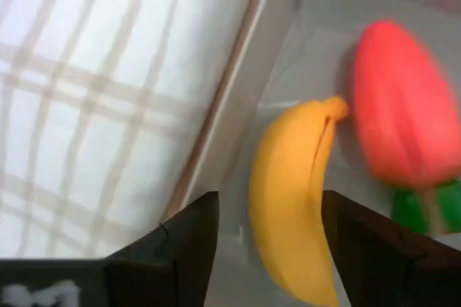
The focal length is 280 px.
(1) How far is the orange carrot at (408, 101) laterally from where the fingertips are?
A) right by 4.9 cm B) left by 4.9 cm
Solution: A
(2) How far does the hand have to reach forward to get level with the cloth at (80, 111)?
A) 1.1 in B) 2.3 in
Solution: A
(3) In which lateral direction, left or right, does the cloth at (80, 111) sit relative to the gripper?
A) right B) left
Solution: B
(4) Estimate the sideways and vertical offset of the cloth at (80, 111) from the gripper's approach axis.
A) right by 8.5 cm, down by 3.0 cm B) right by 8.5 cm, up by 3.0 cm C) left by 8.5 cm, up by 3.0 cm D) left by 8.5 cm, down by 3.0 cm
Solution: C
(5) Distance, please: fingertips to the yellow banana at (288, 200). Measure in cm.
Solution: 0.9 cm
